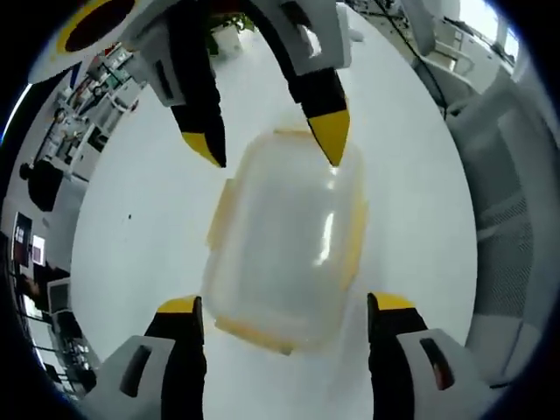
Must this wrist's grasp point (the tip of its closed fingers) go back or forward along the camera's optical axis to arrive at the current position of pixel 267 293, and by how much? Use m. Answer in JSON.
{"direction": "forward", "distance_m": 0.065}

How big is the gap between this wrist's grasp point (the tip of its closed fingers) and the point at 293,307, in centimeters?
7.6

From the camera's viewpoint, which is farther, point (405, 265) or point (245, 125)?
point (245, 125)

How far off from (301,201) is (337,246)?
0.216 ft

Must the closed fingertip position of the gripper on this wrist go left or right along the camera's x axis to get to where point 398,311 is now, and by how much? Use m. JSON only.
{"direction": "right", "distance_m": 0.062}

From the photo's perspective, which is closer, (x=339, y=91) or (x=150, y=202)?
(x=339, y=91)

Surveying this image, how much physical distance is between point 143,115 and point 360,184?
0.724 meters

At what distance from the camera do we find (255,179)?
0.791 ft

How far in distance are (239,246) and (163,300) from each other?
160 millimetres

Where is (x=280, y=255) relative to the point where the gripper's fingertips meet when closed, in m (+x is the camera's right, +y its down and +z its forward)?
(-0.002, -0.001, 0.076)

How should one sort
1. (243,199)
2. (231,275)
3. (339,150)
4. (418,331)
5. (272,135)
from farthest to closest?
(272,135), (243,199), (231,275), (339,150), (418,331)

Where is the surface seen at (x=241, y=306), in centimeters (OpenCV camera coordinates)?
(-5.0, 11.0, 19.0)

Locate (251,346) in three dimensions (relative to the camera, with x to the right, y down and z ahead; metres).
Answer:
(-0.038, 0.157, 0.171)

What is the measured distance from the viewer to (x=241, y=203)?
23.4 centimetres

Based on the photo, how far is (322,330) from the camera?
6.44 inches

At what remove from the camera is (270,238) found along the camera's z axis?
0.688 ft

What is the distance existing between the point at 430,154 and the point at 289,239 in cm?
23.1

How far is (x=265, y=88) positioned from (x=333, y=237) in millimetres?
310

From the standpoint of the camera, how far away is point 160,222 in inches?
10.21

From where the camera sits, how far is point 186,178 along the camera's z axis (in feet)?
0.901

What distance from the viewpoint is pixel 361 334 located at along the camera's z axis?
0.498 ft

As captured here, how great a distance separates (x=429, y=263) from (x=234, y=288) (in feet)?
0.746

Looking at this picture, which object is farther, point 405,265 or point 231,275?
point 231,275

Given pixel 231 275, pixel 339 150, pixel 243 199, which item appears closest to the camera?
pixel 339 150

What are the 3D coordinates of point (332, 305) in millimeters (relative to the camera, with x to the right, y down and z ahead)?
(50, 98, 171)

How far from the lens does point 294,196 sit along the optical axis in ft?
0.723

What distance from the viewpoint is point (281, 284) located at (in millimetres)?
190
